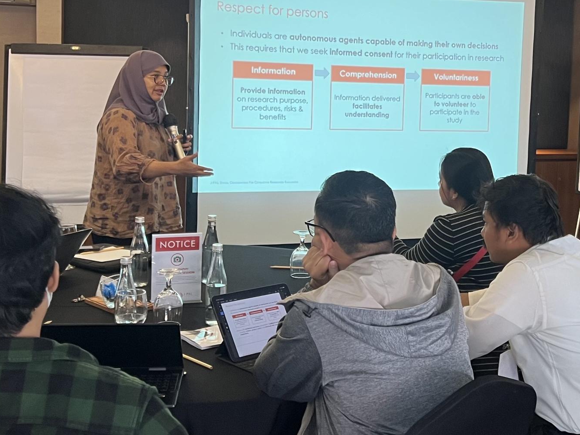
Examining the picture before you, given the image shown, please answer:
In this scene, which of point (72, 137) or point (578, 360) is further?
point (72, 137)

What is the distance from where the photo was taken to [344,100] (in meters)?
5.04

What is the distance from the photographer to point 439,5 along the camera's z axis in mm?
5106

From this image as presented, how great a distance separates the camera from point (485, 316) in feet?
5.91

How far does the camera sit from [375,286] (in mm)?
1435

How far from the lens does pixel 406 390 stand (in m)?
1.40

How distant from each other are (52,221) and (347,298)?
58cm

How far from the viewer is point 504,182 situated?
6.73 feet

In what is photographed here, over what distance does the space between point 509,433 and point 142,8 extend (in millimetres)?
5114

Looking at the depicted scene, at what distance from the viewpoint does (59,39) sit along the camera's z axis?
533 cm

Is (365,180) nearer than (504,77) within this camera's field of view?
Yes

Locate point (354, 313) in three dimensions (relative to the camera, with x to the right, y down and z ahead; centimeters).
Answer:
(12, 18, 137)

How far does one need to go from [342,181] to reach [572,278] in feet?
2.17

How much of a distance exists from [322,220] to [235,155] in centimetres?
328

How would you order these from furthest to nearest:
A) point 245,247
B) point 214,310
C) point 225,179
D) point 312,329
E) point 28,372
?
point 225,179, point 245,247, point 214,310, point 312,329, point 28,372

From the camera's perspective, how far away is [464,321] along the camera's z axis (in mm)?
1588

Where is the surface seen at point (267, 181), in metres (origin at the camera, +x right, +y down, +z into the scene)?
(-0.15, -0.25, 4.94)

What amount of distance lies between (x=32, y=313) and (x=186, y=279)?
114 centimetres

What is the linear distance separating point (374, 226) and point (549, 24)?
19.8ft

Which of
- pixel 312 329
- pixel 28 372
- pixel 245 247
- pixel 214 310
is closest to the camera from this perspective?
pixel 28 372

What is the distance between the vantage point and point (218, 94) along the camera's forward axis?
15.5ft

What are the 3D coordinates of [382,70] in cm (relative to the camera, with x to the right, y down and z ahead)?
(65, -103, 509)
